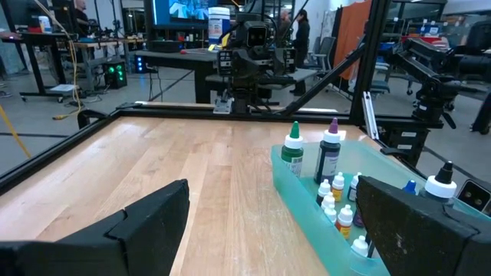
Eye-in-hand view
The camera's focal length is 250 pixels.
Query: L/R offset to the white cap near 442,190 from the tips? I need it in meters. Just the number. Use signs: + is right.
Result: 0.216
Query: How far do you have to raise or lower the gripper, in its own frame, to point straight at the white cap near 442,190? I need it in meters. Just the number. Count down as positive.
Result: 0.098
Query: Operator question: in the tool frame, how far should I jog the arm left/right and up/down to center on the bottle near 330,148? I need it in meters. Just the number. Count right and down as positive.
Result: (0.124, 0.096)
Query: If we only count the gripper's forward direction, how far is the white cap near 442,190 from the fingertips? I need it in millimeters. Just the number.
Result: 154
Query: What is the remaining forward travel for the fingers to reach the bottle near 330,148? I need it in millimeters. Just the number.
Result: 283
